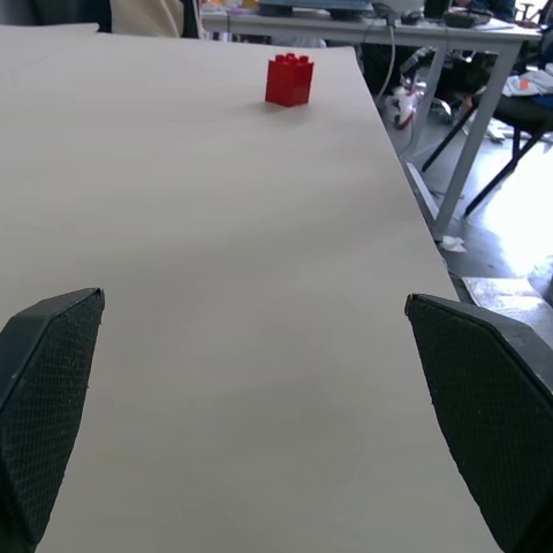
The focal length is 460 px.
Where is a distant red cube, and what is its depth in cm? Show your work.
Pixel: (290, 78)
Edge pixels: (286, 106), (292, 51)
Span in pixels = √((292 − 286)² + (106 − 51)²) = 55 px
Actual span ≈ 5.2 cm
Distance from the camera = focal length × actual span ÷ span in pixels = 460 × 5.2 ÷ 55 = 43.5 cm
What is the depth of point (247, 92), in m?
0.48
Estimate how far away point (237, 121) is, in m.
0.40
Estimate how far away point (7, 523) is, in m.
0.06
